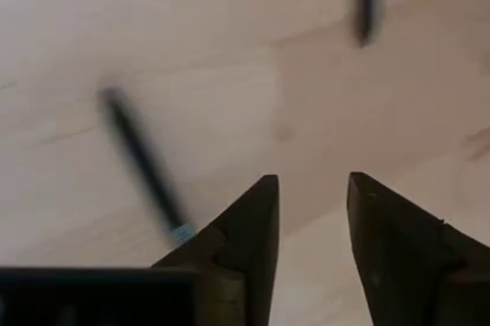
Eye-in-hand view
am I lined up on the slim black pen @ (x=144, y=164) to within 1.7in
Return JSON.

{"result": false}

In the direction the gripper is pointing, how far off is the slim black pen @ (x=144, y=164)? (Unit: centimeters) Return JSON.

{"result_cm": 5.0}

